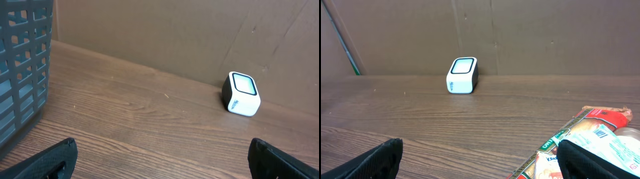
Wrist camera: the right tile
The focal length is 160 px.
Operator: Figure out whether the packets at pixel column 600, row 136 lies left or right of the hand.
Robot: right
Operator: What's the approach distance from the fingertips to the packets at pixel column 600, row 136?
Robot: about 0.109 m
